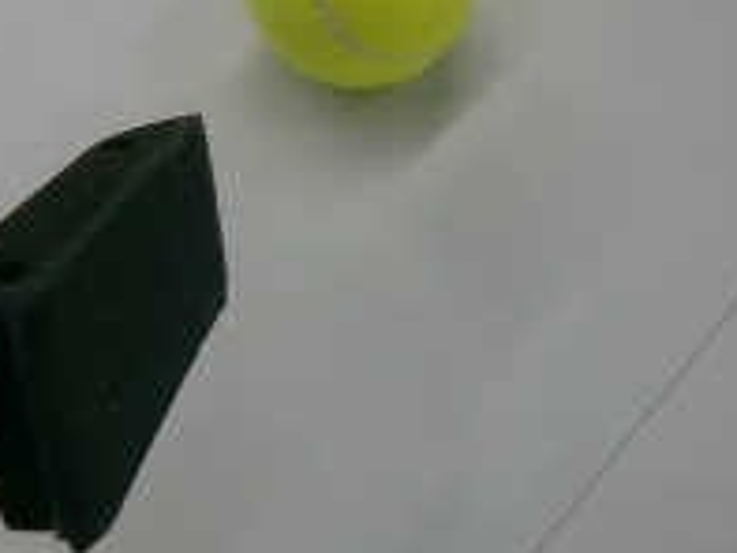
What's the distance between pixel (x=16, y=39) and pixel (x=563, y=349)? In centimetres, please.
Answer: My estimate is 19.4 centimetres.
Report the depth value at pixel (x=16, y=39). In centimetres, please.
Answer: Roughly 26.9 centimetres from the viewpoint.
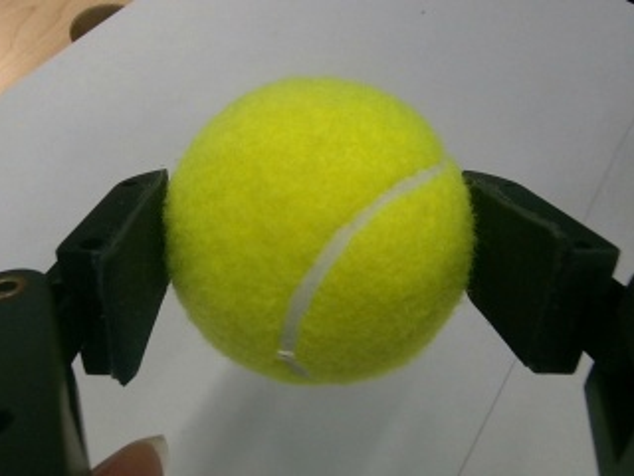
What's the distance between pixel (x=98, y=104) and pixel (x=629, y=181)? In centimetres, please.
Answer: My estimate is 30.8 centimetres.
Report the depth value at pixel (x=539, y=447). In centimetres, please.
Answer: Roughly 19.2 centimetres from the viewpoint.
